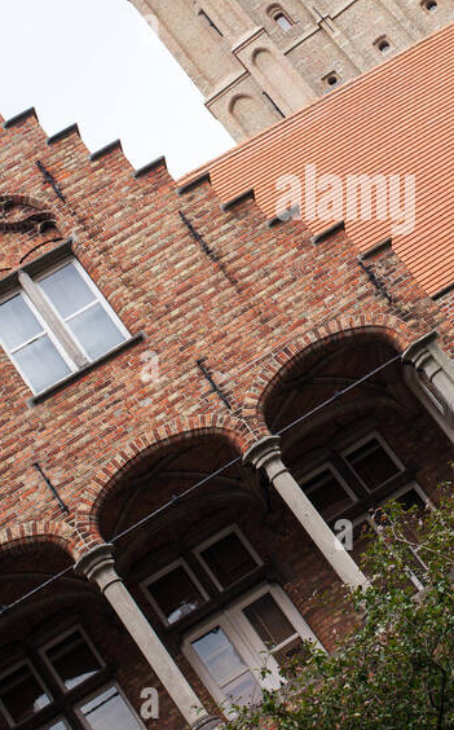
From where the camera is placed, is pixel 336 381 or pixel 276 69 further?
pixel 276 69

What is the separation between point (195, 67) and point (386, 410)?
2850cm

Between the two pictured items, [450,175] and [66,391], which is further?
[450,175]

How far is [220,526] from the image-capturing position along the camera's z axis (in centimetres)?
1811

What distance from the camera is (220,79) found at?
44.7m

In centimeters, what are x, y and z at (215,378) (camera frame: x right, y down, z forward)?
(-13, 15, 1743)

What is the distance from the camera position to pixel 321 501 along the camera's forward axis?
18.4 m

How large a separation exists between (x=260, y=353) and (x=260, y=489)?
1571mm

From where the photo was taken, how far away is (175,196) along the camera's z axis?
18992 mm

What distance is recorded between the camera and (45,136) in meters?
19.8

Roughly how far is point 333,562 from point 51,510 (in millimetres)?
3170

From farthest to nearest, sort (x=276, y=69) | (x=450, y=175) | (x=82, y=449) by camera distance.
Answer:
1. (x=276, y=69)
2. (x=450, y=175)
3. (x=82, y=449)

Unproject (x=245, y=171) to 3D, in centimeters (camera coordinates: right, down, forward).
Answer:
(29, -312, 2403)

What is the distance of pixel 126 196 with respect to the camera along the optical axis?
19.1m

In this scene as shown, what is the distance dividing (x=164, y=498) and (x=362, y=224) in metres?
5.42

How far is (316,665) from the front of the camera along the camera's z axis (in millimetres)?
12647

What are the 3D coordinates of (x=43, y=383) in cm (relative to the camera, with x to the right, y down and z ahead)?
(-216, 21, 1799)

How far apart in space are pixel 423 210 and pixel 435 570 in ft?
28.8

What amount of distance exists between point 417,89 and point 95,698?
1150 centimetres

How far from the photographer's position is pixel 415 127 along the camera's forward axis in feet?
74.9

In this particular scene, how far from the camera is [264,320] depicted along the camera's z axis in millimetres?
17777

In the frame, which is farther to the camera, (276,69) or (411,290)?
(276,69)

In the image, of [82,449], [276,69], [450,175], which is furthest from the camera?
[276,69]
